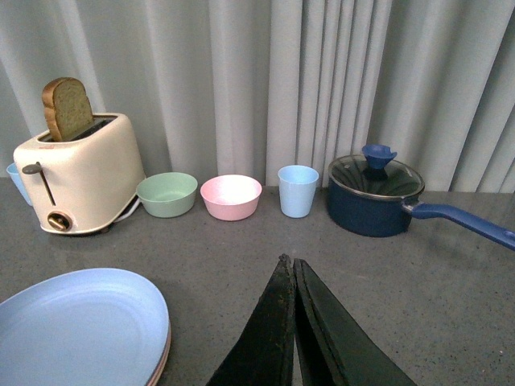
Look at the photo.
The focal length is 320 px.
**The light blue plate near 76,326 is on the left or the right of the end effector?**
I'm going with left.

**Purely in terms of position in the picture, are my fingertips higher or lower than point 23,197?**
The fingertips are lower in the picture.

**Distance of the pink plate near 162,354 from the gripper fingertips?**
About 283 mm from the pink plate near 162,354.

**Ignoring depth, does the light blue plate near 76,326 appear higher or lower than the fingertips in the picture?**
In the picture, the light blue plate near 76,326 appears lower than the fingertips.

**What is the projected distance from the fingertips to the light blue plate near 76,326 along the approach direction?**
Around 175 mm to go.

